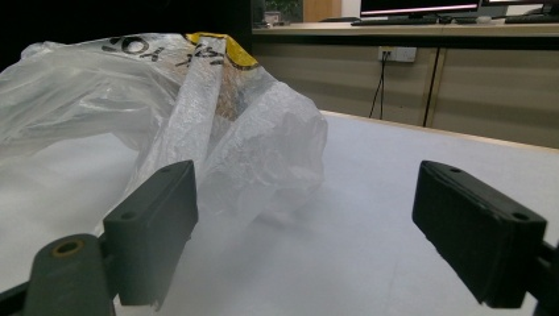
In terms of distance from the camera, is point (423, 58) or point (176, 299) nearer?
point (176, 299)

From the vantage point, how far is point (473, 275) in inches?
2.72

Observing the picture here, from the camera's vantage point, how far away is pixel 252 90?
1.005 ft

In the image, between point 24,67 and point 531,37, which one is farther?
point 531,37

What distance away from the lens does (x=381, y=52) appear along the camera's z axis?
1.431m

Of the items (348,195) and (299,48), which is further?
(299,48)

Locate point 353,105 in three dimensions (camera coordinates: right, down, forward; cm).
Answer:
(43.2, -29.8, 165.2)

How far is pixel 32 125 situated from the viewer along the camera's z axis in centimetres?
24.7

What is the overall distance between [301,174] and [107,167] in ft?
1.027

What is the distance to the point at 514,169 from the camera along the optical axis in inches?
13.58

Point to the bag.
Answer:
(198, 112)

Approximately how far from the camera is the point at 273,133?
0.208 meters

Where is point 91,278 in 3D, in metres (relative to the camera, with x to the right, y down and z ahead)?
(-0.034, 0.022, 0.052)

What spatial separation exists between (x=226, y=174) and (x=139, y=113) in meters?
0.131

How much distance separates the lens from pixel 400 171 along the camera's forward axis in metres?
0.351

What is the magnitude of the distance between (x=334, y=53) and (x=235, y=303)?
1574 millimetres

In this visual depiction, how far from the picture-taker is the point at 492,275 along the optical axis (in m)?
0.063

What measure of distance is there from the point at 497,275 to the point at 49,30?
153.2 centimetres
